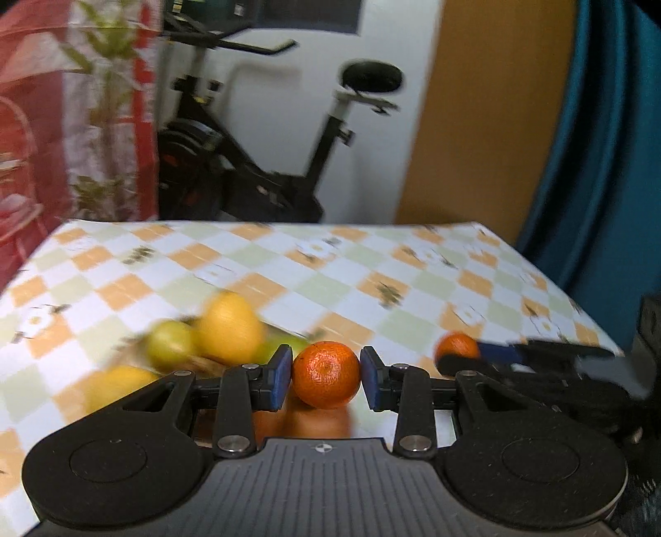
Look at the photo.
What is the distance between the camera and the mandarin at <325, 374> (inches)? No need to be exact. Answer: Depth: 5 inches.
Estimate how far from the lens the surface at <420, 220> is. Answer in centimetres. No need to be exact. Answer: That's 70 centimetres.
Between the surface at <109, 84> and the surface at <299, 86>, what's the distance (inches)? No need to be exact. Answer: It's about 30 inches.
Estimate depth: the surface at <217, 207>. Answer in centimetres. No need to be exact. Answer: Its depth is about 116 centimetres.
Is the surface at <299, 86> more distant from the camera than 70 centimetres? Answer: yes
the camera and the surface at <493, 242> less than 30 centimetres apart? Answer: no
